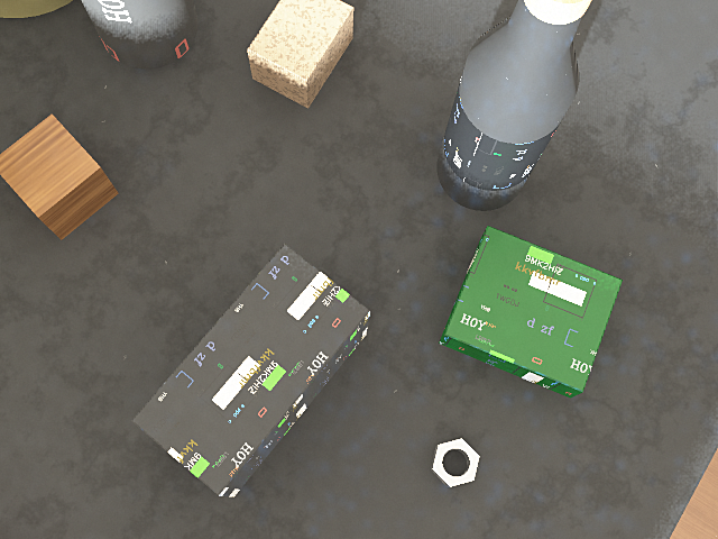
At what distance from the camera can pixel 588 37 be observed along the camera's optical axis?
0.636 metres

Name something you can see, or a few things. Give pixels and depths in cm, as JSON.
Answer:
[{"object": "box", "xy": [255, 372], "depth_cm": 49.5}, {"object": "bottle", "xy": [509, 102], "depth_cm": 45.7}, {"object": "nut", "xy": [468, 455], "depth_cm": 54.8}]

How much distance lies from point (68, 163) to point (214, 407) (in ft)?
0.594

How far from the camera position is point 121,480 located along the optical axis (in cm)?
55.2

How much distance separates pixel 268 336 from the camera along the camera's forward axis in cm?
50.0

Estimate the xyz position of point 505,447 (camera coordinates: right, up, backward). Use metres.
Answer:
(0.091, -0.110, -0.563)

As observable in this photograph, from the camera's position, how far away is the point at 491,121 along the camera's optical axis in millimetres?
474

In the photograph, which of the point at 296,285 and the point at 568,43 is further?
the point at 296,285

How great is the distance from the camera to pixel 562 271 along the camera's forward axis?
22.03 inches

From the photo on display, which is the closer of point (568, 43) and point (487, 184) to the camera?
point (568, 43)

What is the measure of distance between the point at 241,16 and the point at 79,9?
0.113m

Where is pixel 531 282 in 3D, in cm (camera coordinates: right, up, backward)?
(10.6, -0.8, -55.7)

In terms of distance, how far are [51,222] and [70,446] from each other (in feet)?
0.451

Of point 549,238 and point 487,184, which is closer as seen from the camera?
point 487,184

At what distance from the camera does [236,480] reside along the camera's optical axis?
49.9 centimetres

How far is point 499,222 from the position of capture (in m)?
0.600

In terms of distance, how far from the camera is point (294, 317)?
503 mm

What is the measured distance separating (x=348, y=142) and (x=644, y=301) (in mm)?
221
